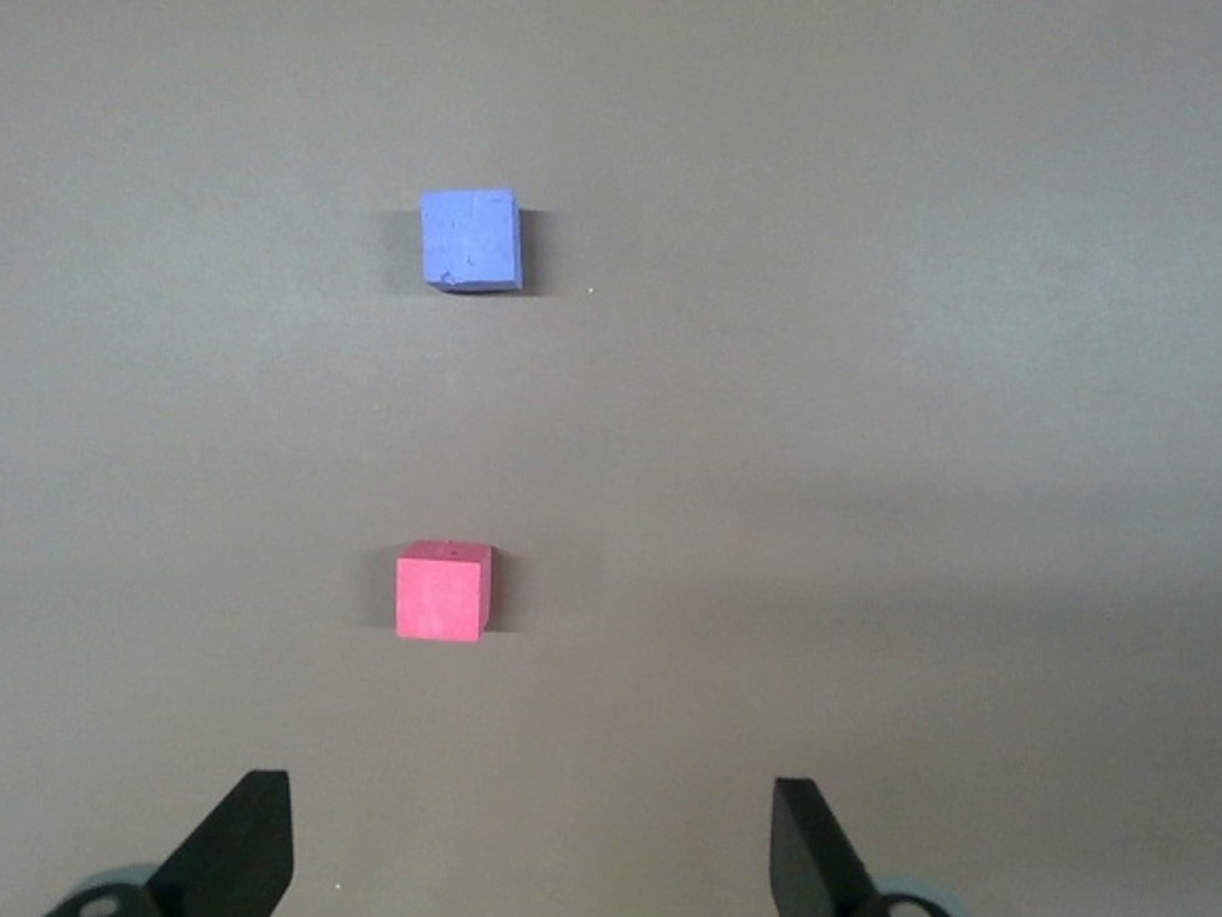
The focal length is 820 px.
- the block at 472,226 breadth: 63 millimetres.
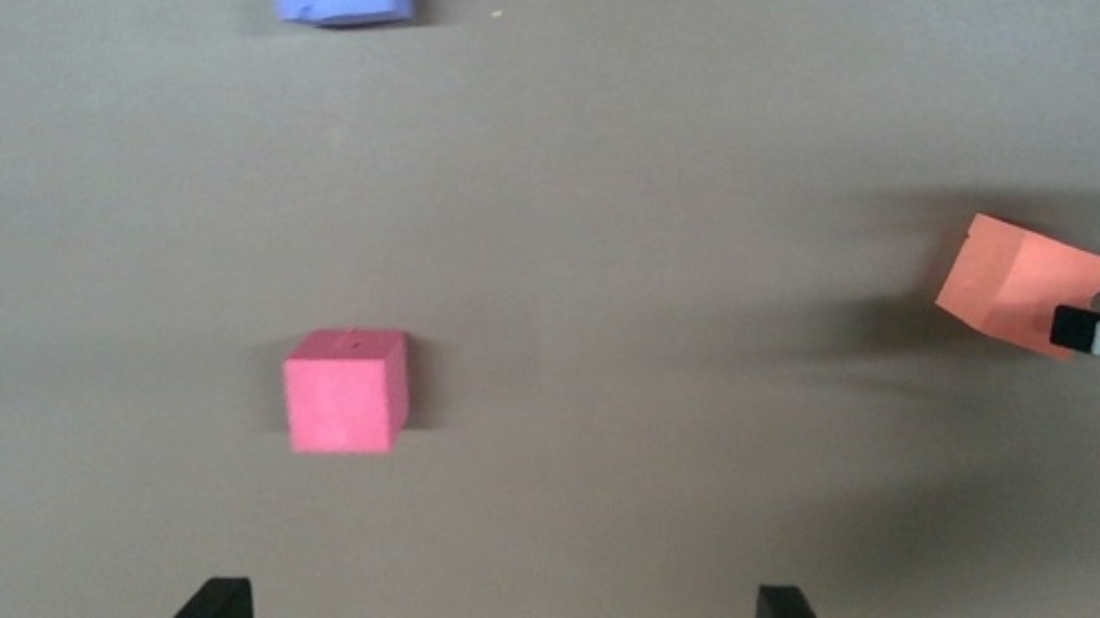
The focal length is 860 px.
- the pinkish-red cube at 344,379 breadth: 72 millimetres.
